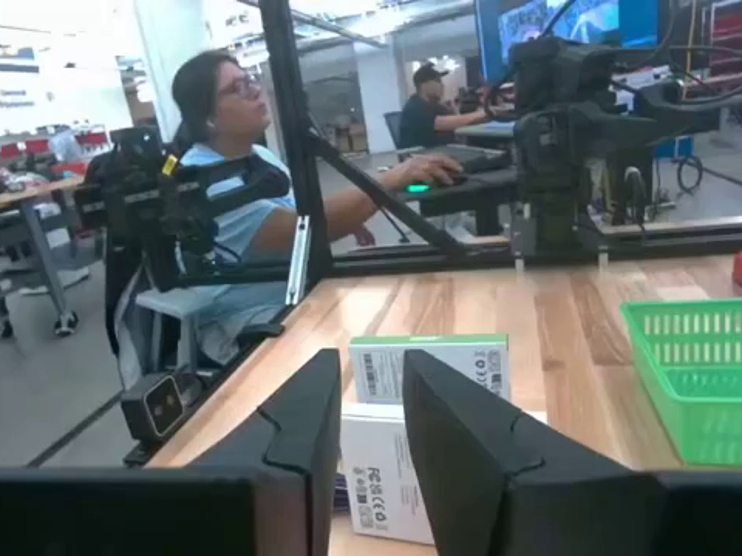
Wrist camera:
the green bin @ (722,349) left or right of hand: right
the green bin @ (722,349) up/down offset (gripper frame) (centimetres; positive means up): -14.0
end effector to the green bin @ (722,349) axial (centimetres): 26.6
